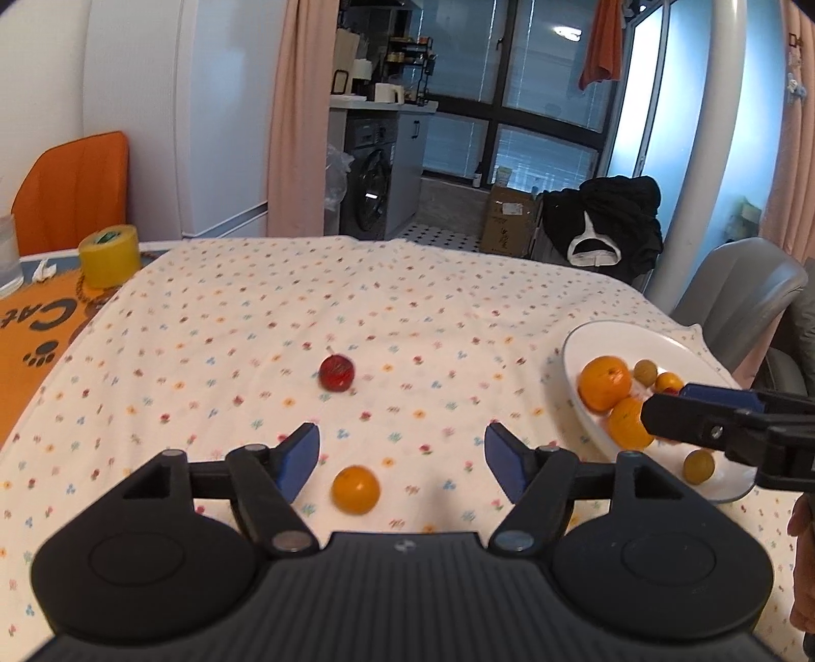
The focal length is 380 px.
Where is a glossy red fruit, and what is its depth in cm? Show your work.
Position in the image: (337, 368)
Edge pixels: (336, 354), (336, 391)
Size in the image = 391 - 354 = 37 px
Real size ≈ 2.6 cm
Distance = focal length * real size / size in the image = 380 * 2.6 / 37 = 26.7 cm
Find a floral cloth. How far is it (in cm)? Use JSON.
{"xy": [205, 355], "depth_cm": 27.0}
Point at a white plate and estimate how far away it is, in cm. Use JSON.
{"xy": [626, 341], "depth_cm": 31.6}
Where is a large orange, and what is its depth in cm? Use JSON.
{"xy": [355, 488], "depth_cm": 18.2}
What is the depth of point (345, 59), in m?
1.294
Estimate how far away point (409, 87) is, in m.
2.258
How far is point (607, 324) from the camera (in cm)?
31.8
